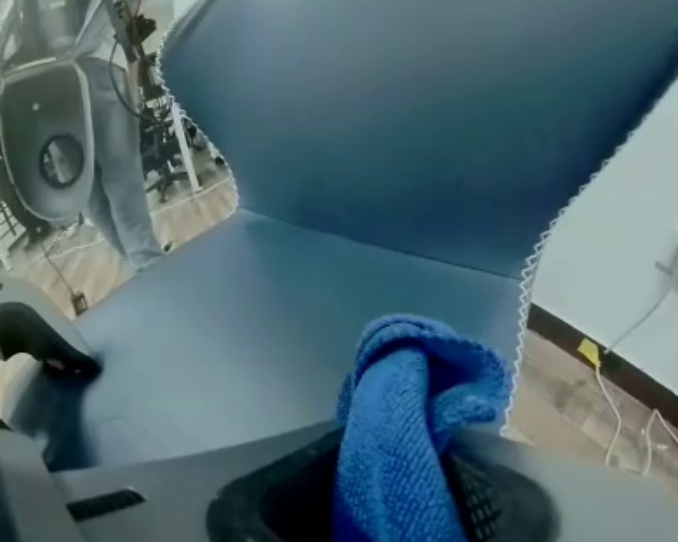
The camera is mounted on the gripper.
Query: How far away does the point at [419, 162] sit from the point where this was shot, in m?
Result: About 0.175 m.
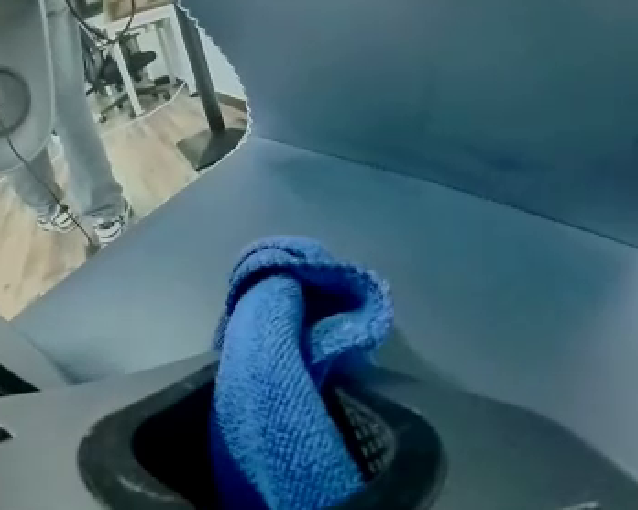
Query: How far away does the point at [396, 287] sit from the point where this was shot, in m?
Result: About 0.145 m.
